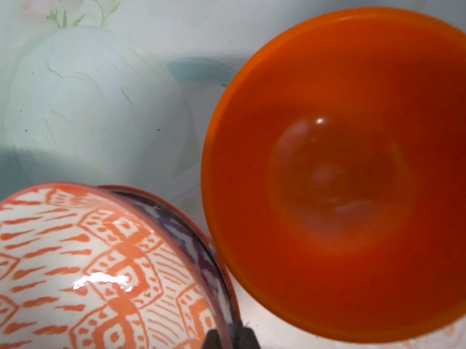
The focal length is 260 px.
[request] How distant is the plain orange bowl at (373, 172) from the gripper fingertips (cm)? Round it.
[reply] 10 cm
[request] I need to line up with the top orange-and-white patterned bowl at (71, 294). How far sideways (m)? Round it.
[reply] left 0.08 m
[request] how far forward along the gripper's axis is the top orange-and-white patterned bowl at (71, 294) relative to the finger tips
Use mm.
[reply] 34 mm
